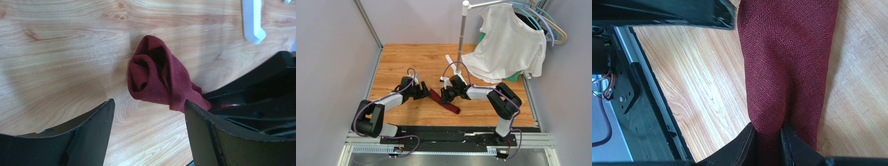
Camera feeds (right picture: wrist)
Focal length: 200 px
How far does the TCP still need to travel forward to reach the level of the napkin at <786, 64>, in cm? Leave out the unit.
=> 2.2
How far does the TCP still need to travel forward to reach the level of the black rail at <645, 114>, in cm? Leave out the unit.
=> 9.9
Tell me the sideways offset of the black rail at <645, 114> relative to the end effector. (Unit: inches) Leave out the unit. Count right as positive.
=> -7.6
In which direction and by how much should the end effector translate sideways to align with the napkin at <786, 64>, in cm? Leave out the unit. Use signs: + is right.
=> 1.3
